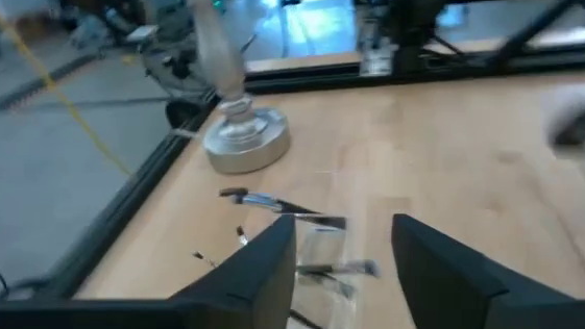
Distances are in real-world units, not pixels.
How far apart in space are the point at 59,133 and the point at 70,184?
868 mm

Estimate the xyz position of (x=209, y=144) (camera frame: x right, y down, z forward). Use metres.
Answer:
(-0.119, -0.029, 0.491)

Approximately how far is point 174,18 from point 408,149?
453.6cm

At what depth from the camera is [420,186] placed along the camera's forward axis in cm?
38.9

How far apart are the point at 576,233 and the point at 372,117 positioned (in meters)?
0.301

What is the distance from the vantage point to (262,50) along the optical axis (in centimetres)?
321.5

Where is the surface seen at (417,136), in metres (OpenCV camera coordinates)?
(0.176, -0.039, 0.465)

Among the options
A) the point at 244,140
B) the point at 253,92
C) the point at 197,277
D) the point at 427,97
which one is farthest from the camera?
the point at 253,92

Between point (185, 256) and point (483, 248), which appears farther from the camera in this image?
point (185, 256)

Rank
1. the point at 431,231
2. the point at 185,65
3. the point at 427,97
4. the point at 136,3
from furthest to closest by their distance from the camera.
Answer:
1. the point at 136,3
2. the point at 185,65
3. the point at 427,97
4. the point at 431,231

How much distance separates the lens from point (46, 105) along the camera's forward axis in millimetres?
3365

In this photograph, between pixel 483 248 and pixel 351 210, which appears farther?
pixel 351 210

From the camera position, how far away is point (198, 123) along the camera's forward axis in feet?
1.950

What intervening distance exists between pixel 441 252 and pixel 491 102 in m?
0.514

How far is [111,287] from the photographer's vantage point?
36.5cm

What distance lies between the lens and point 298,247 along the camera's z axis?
35.5 cm

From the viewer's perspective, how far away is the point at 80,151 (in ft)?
8.149

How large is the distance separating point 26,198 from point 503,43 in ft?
8.433

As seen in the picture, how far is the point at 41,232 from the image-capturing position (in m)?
1.839

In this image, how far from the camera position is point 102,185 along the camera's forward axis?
2088mm

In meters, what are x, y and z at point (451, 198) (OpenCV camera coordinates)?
(0.176, 0.038, 0.366)

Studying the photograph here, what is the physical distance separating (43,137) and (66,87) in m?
1.117

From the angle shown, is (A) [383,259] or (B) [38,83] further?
(B) [38,83]
